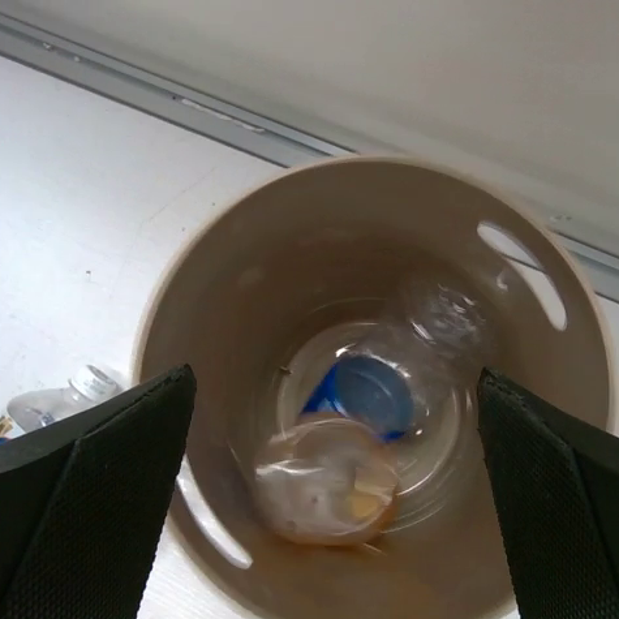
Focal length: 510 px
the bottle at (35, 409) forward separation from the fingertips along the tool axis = 4.2 inches
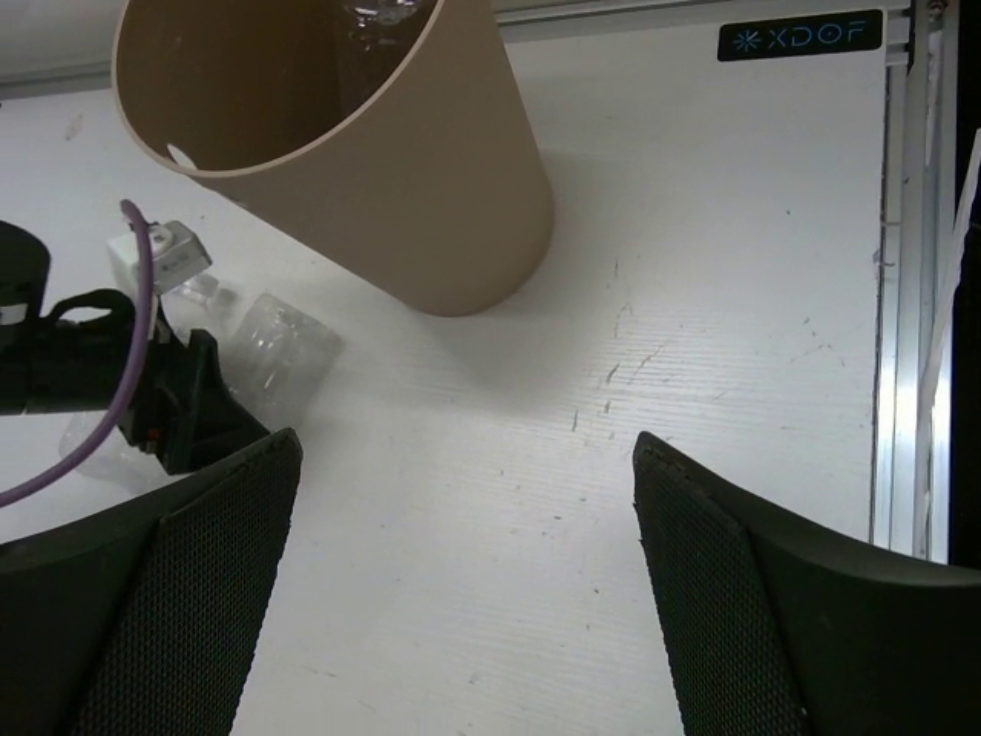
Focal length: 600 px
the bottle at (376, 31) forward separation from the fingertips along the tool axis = 11.6 inches
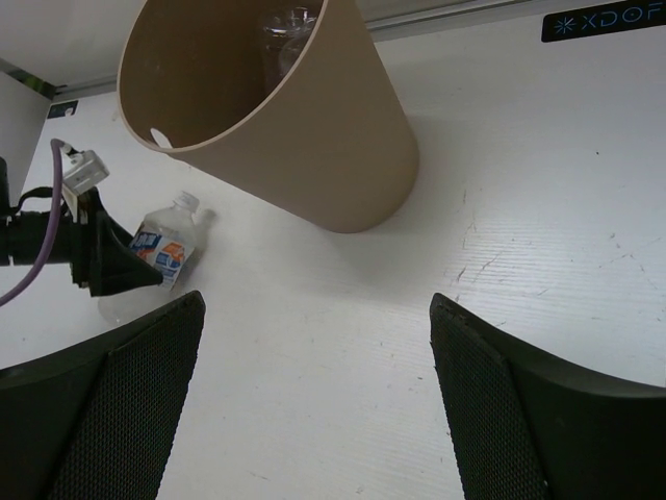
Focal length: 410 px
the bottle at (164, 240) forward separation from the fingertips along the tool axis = 10.5 inches
